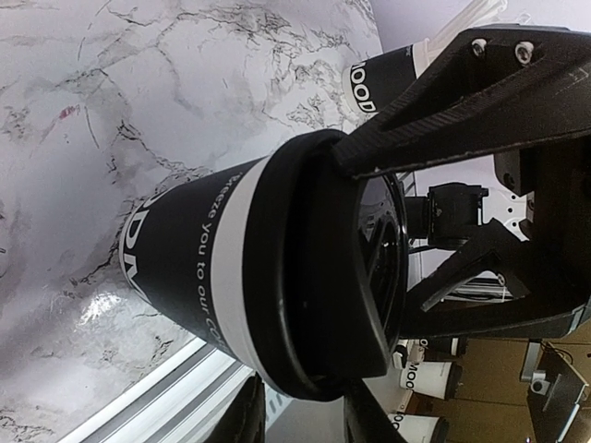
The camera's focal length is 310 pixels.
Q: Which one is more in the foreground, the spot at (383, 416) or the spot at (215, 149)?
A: the spot at (383, 416)
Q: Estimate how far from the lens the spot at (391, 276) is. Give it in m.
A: 0.106 m
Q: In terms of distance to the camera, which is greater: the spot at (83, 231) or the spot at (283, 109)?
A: the spot at (283, 109)
